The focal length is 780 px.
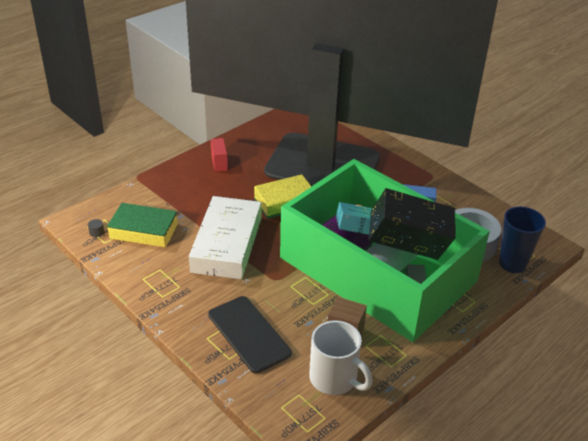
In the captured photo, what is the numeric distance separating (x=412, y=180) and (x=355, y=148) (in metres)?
0.153

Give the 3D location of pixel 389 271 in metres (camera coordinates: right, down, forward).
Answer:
(0.151, 0.081, 1.232)

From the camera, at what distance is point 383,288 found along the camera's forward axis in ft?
4.141

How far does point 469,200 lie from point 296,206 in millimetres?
409

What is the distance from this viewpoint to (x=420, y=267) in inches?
54.58

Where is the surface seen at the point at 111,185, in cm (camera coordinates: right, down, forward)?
(-59.8, -11.6, 258.9)

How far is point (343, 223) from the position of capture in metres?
1.322

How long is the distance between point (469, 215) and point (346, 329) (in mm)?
416

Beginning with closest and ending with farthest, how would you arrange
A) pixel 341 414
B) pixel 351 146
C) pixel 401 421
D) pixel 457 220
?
pixel 341 414
pixel 457 220
pixel 351 146
pixel 401 421

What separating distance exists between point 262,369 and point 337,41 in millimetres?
632

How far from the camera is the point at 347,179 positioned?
1462 millimetres

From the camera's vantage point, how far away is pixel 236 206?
1.475 meters

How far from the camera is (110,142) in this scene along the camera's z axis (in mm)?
2775

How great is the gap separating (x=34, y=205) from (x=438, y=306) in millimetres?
1619

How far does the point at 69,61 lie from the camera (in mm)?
2674

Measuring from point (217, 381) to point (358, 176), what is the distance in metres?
0.483

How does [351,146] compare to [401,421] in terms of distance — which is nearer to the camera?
[351,146]

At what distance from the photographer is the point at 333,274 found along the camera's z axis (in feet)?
4.393

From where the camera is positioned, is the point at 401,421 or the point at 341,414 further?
the point at 401,421

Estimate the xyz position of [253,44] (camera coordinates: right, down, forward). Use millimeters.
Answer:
(-79, -343, 1523)

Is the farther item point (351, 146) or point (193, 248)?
point (351, 146)

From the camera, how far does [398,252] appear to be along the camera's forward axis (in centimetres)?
134.6

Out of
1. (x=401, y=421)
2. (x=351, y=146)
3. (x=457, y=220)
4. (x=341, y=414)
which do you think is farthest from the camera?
(x=401, y=421)
